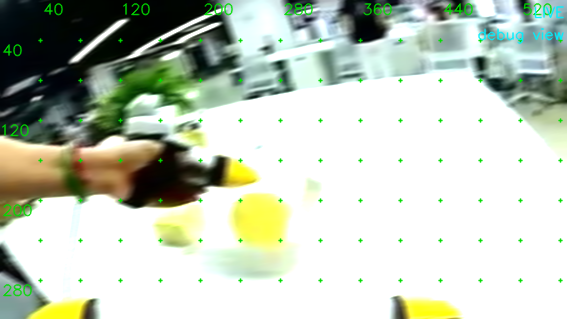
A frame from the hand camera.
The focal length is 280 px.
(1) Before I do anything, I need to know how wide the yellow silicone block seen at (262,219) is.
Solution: 7.6 centimetres
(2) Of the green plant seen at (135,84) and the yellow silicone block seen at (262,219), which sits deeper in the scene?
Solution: the green plant
